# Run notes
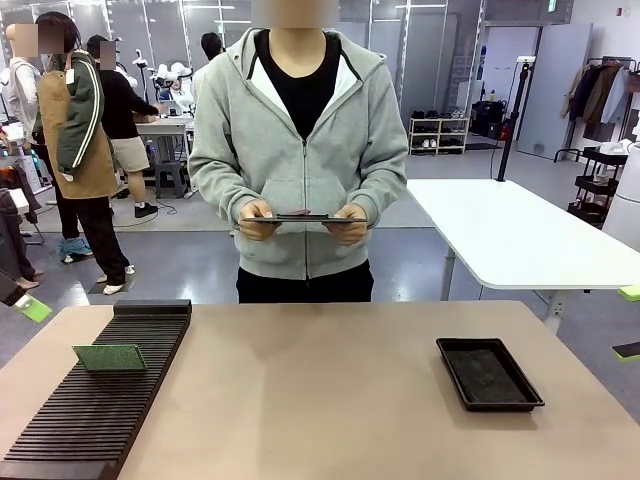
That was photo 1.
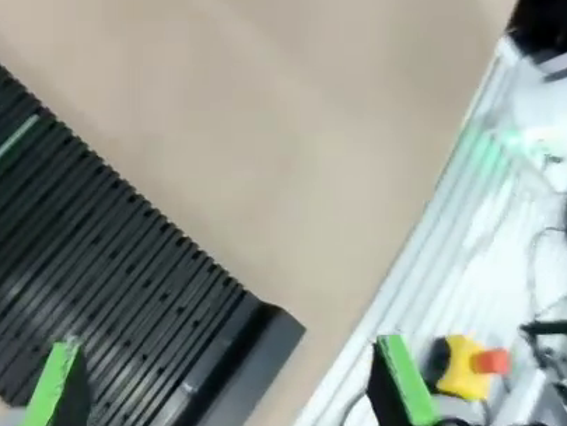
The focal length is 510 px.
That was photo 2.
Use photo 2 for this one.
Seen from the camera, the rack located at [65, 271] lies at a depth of 326 mm.
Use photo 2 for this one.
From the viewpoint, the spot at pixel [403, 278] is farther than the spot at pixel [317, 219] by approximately 237 mm.
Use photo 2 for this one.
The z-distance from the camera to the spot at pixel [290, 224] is 445 mm.
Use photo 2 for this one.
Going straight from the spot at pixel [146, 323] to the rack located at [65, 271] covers 69 mm.
